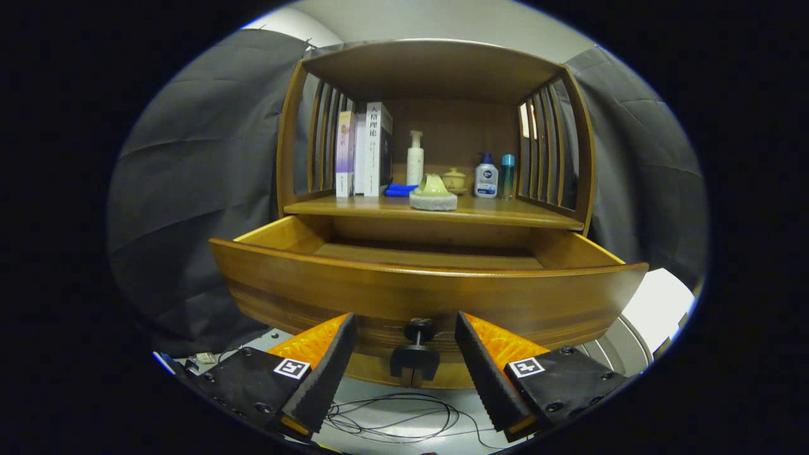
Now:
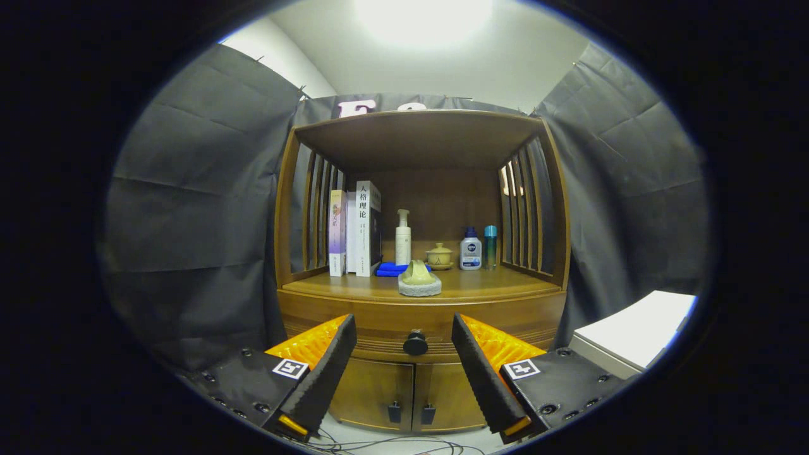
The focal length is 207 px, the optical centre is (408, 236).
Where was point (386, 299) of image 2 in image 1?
[395, 213]
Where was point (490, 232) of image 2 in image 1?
[508, 161]
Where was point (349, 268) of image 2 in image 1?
[356, 188]
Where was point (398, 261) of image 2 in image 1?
[409, 182]
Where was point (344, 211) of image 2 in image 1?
[353, 131]
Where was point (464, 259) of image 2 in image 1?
[479, 185]
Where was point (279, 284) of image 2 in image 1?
[280, 206]
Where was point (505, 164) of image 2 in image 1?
[526, 101]
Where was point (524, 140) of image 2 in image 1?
[547, 80]
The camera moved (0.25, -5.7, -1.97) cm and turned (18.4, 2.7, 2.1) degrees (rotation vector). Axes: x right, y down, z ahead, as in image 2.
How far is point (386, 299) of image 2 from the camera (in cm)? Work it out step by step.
In image 1: (395, 213)
Lens distortion: too large to triangulate
Depth by eye: about 30.7 cm
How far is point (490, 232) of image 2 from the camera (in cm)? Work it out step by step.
In image 1: (508, 161)
Lens distortion: too large to triangulate
Depth by eye: about 55.2 cm
